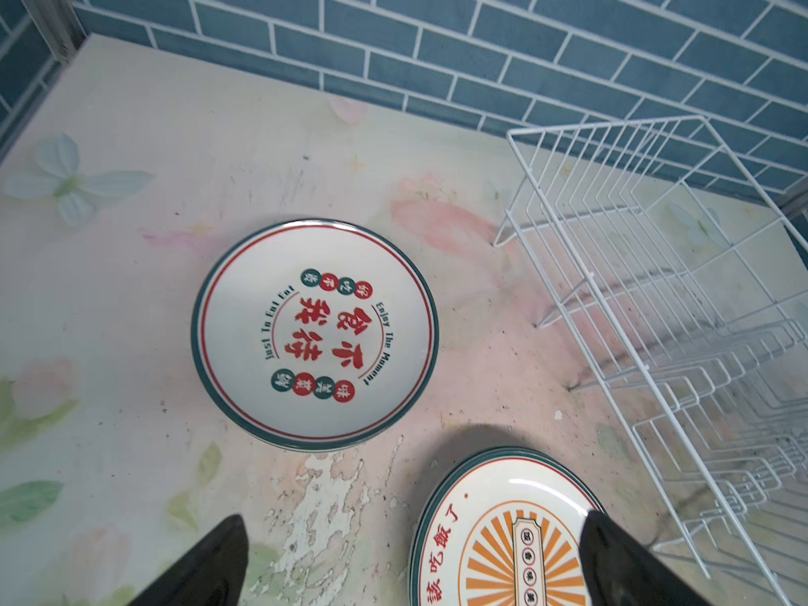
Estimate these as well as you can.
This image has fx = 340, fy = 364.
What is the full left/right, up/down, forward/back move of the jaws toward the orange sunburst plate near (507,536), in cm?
I'd say 8.7 centimeters right, 19.5 centimeters down and 12.9 centimeters forward.
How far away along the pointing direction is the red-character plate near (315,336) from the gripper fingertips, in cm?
The red-character plate near (315,336): 20.7 centimeters.
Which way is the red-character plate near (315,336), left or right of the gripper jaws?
I'd say left.
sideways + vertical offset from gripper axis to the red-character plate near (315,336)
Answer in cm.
In gripper coordinates, pointing the fingers straight at the red-character plate near (315,336) calls for a shift of 8.2 centimeters left and 5.1 centimeters down.
